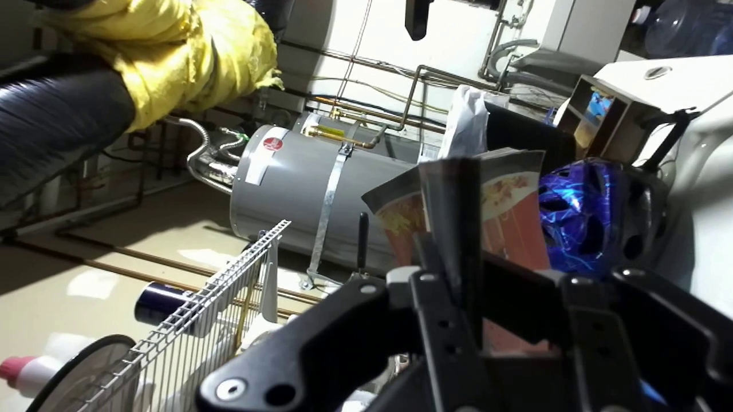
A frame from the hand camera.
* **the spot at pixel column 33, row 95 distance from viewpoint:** 112.5 cm.
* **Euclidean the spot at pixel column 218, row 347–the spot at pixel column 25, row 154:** 72.2 cm.
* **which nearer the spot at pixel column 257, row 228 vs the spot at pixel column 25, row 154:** The spot at pixel column 25, row 154.
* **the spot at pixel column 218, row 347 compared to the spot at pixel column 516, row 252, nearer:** The spot at pixel column 516, row 252.
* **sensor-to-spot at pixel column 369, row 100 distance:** 247.7 cm.
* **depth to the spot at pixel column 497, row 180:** 20.1 cm.
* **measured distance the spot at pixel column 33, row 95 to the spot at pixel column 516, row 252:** 137.8 cm.
